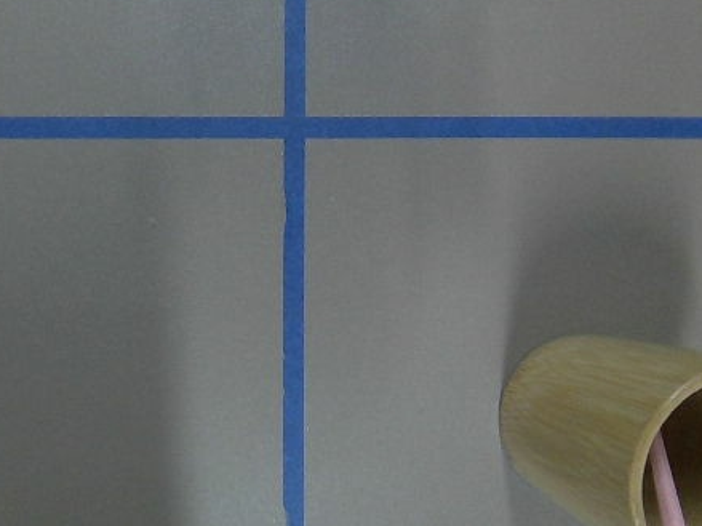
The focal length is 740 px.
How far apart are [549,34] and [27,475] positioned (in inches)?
12.73

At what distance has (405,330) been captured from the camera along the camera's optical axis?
35.4 centimetres

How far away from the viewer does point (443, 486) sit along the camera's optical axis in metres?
0.354

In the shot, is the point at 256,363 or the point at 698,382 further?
the point at 256,363

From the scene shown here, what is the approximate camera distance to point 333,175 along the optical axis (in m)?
0.353

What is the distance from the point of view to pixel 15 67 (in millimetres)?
339

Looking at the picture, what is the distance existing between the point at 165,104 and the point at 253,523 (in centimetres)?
20.3

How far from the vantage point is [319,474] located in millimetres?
348

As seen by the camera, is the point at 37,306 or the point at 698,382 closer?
the point at 698,382

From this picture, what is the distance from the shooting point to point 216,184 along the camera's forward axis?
347 millimetres

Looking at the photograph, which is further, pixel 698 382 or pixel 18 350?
pixel 18 350

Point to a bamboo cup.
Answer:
(670, 469)

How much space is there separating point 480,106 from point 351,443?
0.562 ft

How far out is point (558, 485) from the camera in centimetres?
28.9

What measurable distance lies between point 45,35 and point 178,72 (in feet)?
0.210

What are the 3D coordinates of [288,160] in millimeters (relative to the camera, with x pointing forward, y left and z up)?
(351, 30, 48)

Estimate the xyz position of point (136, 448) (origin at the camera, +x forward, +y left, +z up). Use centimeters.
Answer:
(34.0, 10.1, -8.8)

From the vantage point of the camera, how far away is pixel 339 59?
355 mm
